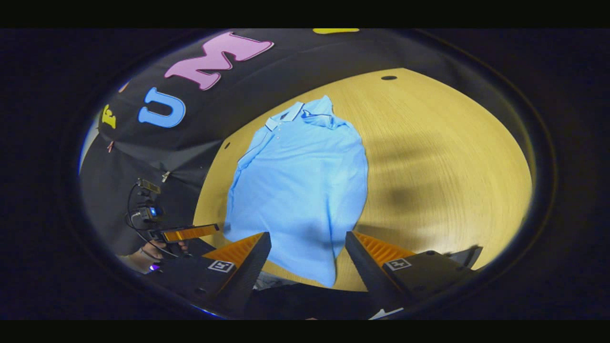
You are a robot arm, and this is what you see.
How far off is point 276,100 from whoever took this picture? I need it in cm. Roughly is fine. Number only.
53
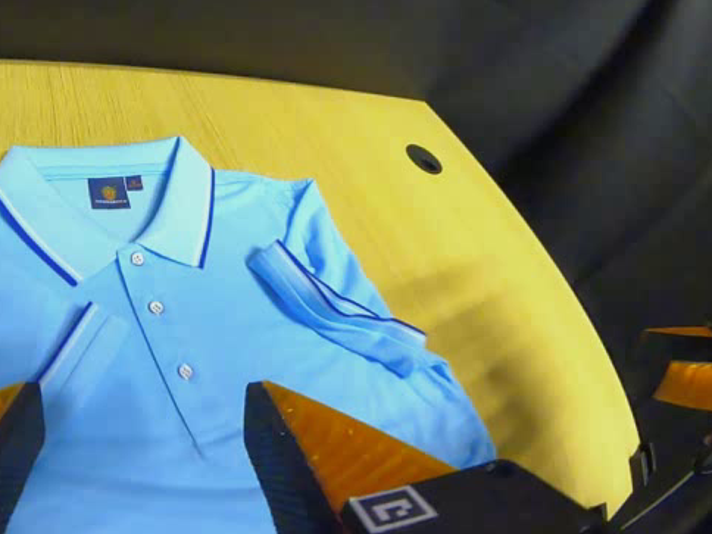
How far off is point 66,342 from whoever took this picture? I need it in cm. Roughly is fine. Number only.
22
